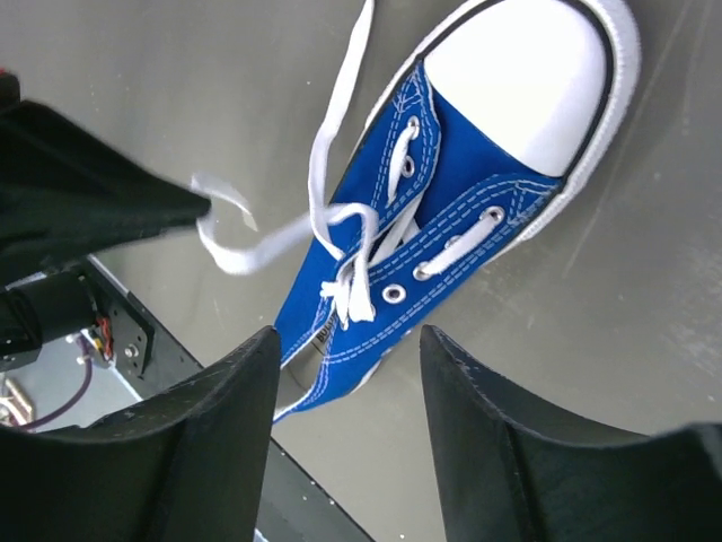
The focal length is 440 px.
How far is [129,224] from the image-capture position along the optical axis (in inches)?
6.80

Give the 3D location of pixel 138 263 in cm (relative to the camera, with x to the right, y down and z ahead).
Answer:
(-20.7, -1.0, 40.9)

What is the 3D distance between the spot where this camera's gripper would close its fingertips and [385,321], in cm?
4.5

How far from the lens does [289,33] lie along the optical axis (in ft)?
0.800

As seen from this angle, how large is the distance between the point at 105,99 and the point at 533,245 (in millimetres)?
351

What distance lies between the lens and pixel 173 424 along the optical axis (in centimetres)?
7.0

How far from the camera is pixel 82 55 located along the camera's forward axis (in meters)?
0.355

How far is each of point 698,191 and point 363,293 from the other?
5.30 inches

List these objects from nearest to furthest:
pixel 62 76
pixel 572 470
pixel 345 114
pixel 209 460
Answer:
pixel 572 470
pixel 209 460
pixel 345 114
pixel 62 76

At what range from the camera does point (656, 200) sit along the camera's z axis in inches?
6.91

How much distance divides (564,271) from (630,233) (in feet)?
0.103

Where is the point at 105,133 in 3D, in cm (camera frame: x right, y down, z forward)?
(-21.7, -11.9, 37.1)

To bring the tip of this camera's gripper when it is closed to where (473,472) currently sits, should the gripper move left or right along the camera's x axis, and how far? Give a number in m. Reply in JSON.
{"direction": "right", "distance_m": 0.025}

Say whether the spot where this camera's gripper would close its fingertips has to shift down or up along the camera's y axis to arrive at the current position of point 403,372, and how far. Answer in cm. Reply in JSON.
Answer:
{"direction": "down", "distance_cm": 4.0}

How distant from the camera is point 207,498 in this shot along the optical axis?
0.240 feet

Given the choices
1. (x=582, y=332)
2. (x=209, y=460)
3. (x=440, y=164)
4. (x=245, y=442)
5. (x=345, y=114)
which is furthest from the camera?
(x=345, y=114)

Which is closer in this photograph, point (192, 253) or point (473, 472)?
point (473, 472)

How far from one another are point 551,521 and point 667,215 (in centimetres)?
16.3

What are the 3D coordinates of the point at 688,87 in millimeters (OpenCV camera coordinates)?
(120, -68, 159)

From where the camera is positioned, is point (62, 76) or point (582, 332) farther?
point (62, 76)

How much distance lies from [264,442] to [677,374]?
0.179 metres

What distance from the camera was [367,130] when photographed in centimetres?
20.6

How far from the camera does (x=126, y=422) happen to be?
0.071 metres

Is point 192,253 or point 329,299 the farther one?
point 192,253

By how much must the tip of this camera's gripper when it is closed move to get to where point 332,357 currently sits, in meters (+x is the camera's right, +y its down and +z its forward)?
(-0.010, 0.019, 0.060)

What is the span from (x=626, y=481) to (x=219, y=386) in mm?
74

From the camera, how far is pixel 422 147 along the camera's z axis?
18.1cm
